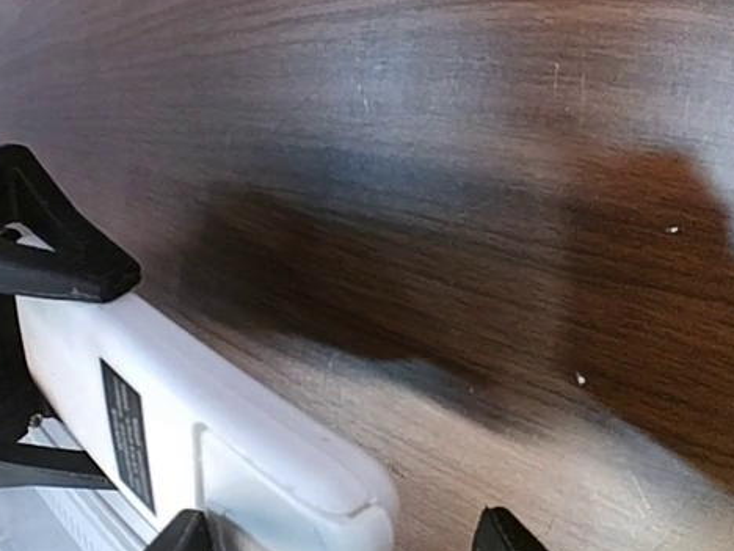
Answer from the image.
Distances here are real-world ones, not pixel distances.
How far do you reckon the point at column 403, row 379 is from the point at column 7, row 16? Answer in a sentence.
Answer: The real-world distance between the point at column 403, row 379 and the point at column 7, row 16 is approximately 16.6 inches.
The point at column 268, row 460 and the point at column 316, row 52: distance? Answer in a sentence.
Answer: Measured point to point, the point at column 268, row 460 and the point at column 316, row 52 are 5.0 inches apart.
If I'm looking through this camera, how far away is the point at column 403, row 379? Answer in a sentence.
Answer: The estimated depth of the point at column 403, row 379 from the camera is 6.1 inches.
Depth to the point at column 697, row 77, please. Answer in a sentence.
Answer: The estimated depth of the point at column 697, row 77 from the camera is 3.8 inches.
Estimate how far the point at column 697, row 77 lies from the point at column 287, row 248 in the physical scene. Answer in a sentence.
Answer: The segment joining the point at column 287, row 248 and the point at column 697, row 77 has a length of 5.1 inches.
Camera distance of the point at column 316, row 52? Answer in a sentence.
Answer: The point at column 316, row 52 is at a depth of 6.1 inches.
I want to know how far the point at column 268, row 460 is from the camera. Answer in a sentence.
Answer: The point at column 268, row 460 sits 3.0 inches from the camera.
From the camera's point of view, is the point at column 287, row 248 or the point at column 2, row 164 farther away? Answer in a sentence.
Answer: Between the point at column 2, row 164 and the point at column 287, row 248, the object deeper in the scene is the point at column 287, row 248.
